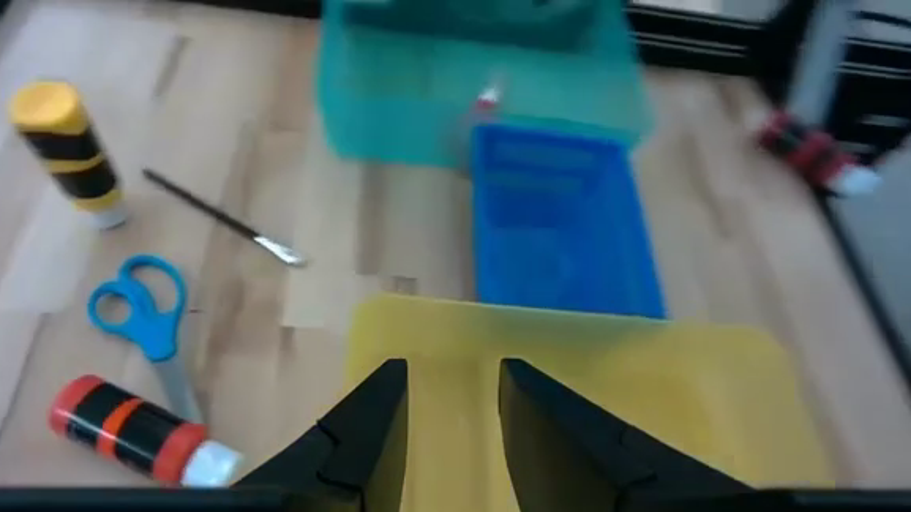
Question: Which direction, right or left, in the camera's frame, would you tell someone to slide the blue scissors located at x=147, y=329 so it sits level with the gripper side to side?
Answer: right

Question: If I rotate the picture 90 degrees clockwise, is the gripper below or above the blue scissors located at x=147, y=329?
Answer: below

